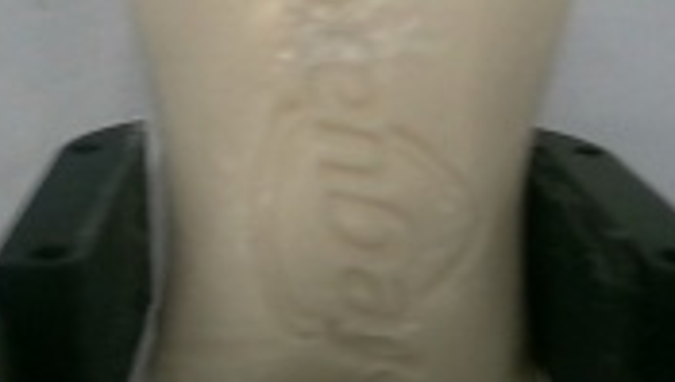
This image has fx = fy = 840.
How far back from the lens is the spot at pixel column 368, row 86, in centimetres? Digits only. 7.6
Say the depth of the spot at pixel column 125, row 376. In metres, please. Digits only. 0.082
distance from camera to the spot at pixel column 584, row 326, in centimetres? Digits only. 8.1
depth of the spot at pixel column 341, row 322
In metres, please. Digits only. 0.076
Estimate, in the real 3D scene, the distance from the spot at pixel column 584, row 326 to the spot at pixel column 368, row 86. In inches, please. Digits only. 1.2
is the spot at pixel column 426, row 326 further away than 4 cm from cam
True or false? true
